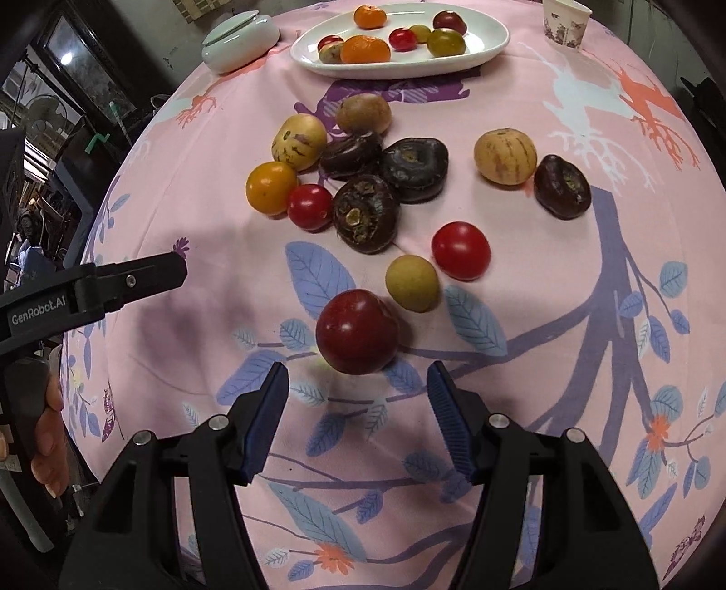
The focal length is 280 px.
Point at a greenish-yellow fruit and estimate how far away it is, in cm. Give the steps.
Location: (412, 279)
Edges: (412, 255), (412, 311)
Span in pixels = 311 − 255 = 56 px
Actual span ≈ 2.8 cm
Depth = focal length × actual span / span in pixels = 280 × 2.8 / 56 = 14.0 cm
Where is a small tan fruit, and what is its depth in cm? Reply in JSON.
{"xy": [505, 154], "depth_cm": 13.0}
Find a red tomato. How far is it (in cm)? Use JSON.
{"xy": [462, 253], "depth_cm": 13.3}
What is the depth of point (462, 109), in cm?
18.1
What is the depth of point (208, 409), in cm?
16.2
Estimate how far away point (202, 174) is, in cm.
23.6
